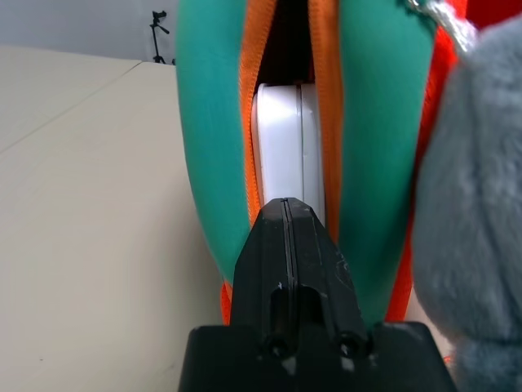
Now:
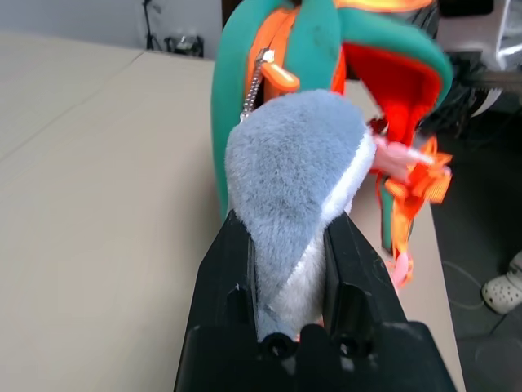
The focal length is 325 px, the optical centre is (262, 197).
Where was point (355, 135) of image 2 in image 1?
moved
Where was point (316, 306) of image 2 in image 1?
moved
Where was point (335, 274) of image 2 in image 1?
on the gripper
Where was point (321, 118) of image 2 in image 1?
out of view
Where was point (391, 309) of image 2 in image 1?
on the gripper
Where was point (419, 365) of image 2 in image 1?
on the gripper
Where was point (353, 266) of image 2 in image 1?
on the gripper
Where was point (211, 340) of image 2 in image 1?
on the gripper
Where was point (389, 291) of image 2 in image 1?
on the gripper
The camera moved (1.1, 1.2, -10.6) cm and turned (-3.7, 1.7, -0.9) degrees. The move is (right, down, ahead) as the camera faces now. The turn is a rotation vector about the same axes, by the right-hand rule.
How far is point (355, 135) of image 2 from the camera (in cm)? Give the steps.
In image 1: it moved, so can't triangulate
Depth ~ 11.9 cm
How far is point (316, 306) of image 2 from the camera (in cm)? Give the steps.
In image 1: it moved, so can't triangulate
Depth ~ 10.3 cm
